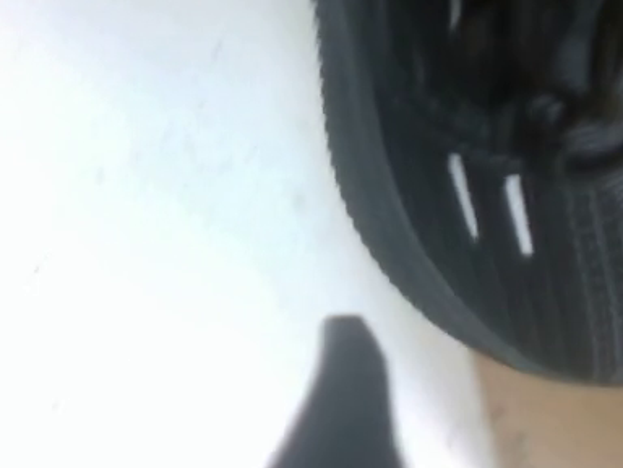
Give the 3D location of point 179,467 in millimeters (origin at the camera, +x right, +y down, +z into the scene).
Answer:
(-53, 92, 389)

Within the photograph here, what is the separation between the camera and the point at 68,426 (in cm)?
37.7

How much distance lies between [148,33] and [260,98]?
0.054 meters

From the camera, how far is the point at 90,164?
0.387 meters

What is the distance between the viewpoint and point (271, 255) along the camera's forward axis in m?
0.409

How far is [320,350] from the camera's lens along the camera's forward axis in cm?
41.2

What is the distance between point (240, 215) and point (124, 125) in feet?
0.199

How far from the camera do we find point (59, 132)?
1.262 ft

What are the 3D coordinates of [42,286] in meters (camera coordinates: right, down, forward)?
(-0.105, 0.021, 0.378)

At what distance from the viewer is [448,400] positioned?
431mm

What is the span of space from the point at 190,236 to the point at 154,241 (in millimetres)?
15

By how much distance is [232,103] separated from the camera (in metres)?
0.409

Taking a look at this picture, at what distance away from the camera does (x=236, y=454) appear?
0.396 meters

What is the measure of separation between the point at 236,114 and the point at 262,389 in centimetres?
11.5

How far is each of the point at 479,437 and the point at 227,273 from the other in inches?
5.25

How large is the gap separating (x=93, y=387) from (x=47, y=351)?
23 millimetres

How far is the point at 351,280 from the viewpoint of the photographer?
1.378 feet

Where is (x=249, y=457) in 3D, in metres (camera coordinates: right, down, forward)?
(-0.025, 0.090, 0.398)
